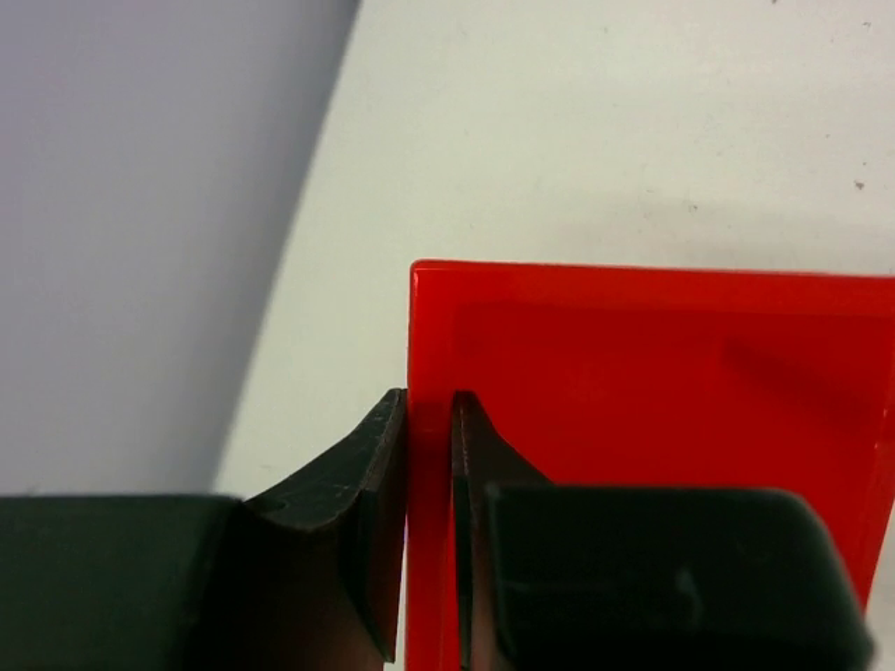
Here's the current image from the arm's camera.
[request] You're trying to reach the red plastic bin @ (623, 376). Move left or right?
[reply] Right
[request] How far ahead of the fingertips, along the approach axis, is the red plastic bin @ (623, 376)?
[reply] 0.019 m
